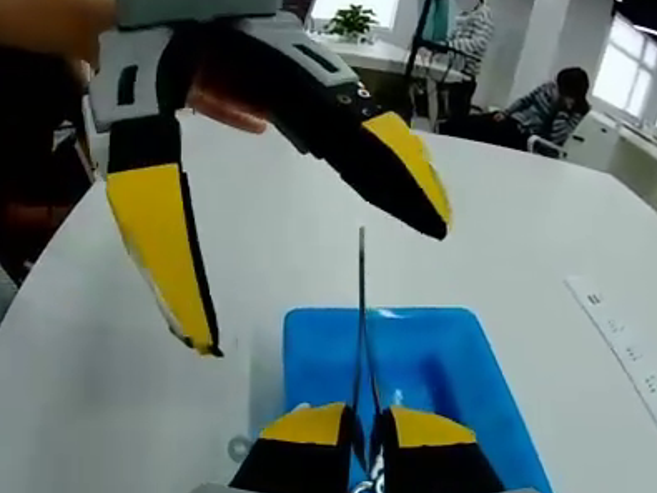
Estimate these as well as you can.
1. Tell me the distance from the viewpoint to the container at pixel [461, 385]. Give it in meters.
0.208 meters
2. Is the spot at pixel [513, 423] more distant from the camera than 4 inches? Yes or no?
Yes
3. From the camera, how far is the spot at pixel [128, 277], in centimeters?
27.4 centimeters
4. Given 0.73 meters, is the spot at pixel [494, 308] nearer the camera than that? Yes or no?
Yes
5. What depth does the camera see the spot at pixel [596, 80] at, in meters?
3.356 meters
